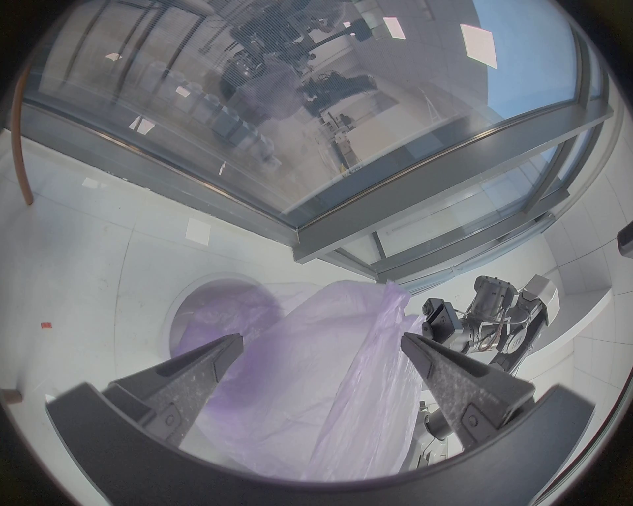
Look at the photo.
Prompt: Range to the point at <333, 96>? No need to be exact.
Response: Roughly 35 cm.

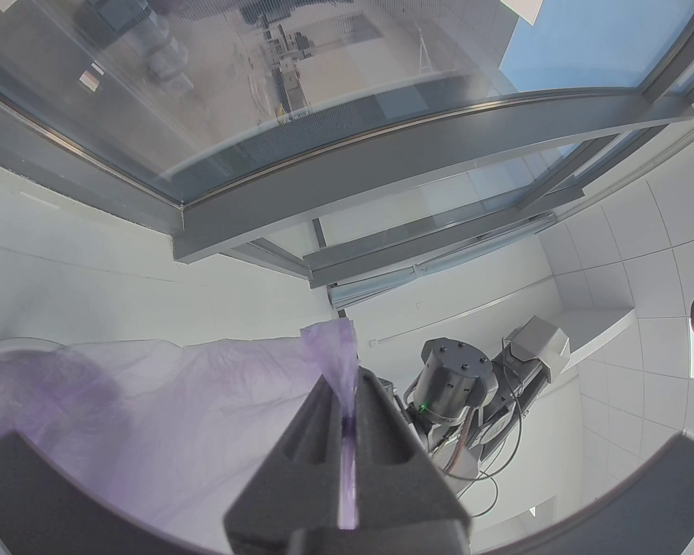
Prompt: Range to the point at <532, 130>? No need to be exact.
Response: Roughly 51 cm.

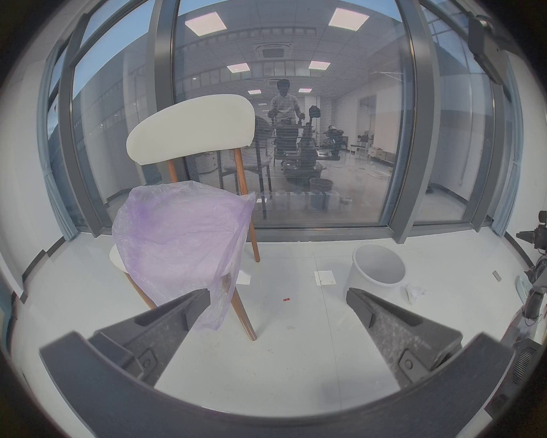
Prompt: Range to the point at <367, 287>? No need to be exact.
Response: Roughly 44 cm.

